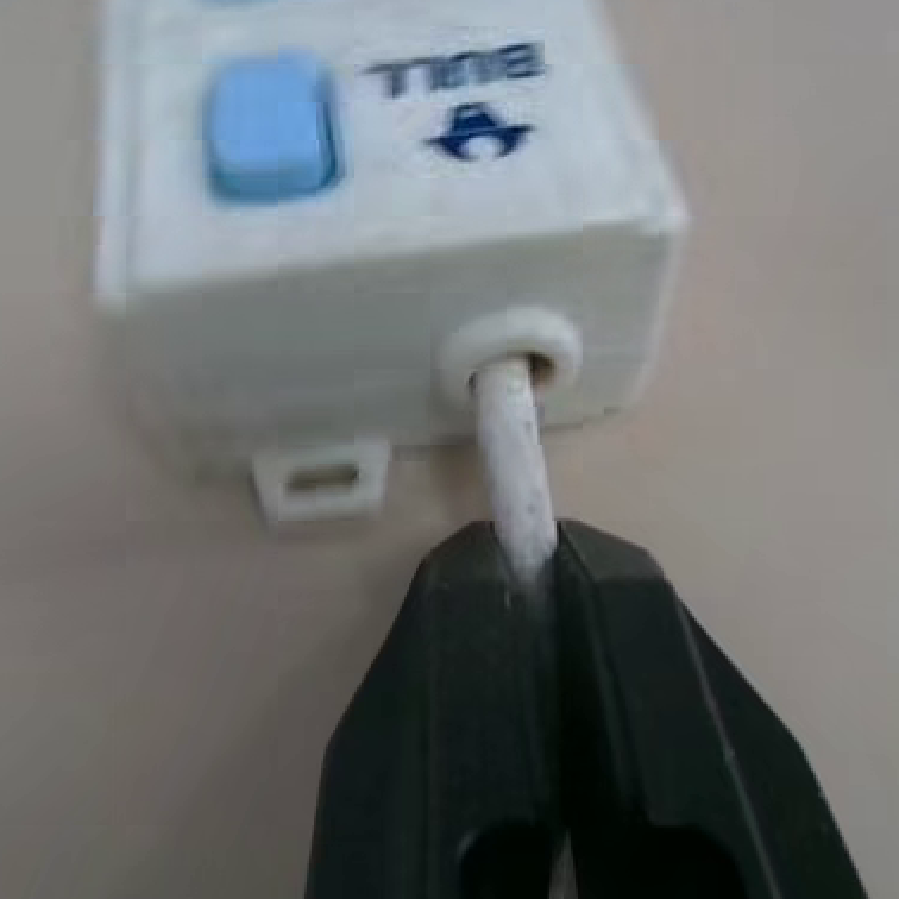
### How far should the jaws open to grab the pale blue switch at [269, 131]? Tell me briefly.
I'd put it at 1.3 centimeters.

